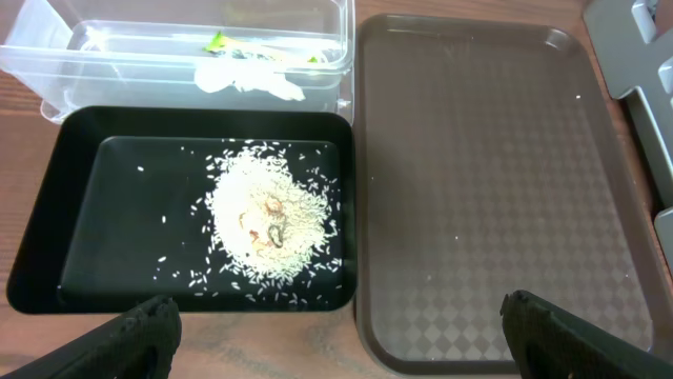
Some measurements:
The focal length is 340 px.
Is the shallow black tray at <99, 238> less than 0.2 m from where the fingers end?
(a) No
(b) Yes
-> a
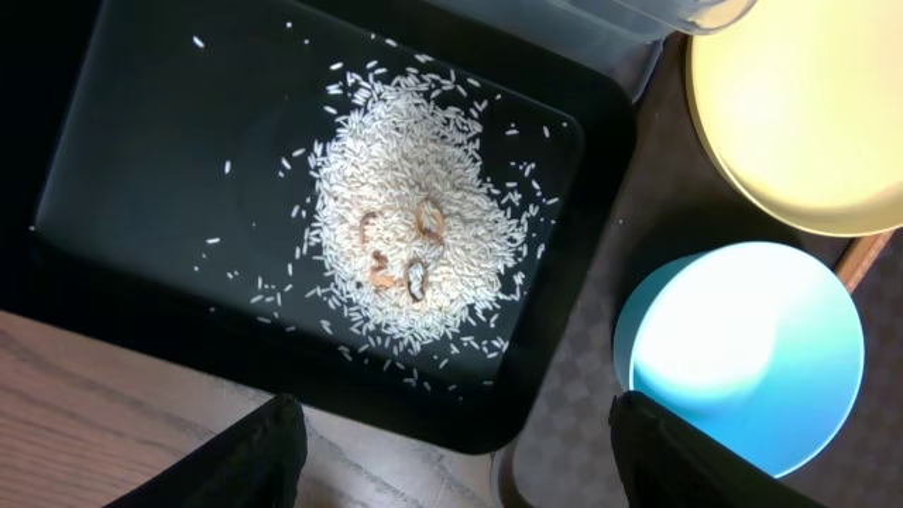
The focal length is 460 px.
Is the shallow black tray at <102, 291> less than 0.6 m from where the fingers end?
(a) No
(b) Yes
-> b
